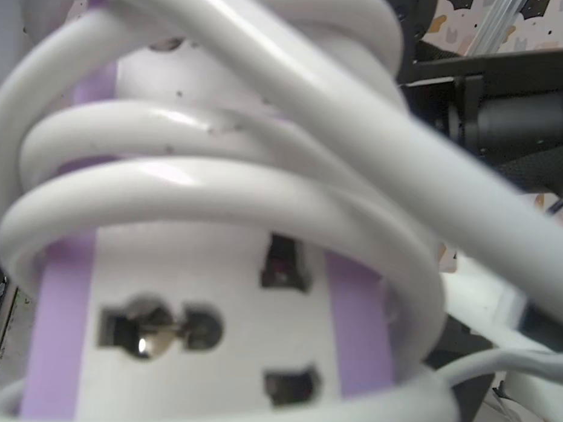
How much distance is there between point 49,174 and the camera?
56mm

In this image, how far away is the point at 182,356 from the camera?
2.03 inches

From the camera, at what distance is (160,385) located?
5.0 centimetres

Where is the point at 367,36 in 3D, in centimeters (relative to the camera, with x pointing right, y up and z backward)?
(1.2, 2.5, -6.5)

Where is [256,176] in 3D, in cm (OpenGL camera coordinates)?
(-0.4, 0.4, -5.2)

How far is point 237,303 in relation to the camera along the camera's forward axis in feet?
0.18

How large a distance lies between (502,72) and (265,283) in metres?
0.21

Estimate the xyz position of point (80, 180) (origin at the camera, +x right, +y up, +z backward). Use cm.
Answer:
(-2.6, 0.4, -4.9)

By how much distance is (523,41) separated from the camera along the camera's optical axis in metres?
0.81

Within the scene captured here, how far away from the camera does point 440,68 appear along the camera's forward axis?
0.21 meters

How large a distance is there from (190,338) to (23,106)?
0.04 m

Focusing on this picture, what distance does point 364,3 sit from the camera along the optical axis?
63 millimetres

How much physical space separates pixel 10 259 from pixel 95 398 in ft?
0.08

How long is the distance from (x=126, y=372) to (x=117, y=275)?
1.2cm

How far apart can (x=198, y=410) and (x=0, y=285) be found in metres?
0.49

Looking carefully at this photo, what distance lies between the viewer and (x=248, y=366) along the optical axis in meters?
0.05

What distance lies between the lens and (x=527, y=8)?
810 millimetres
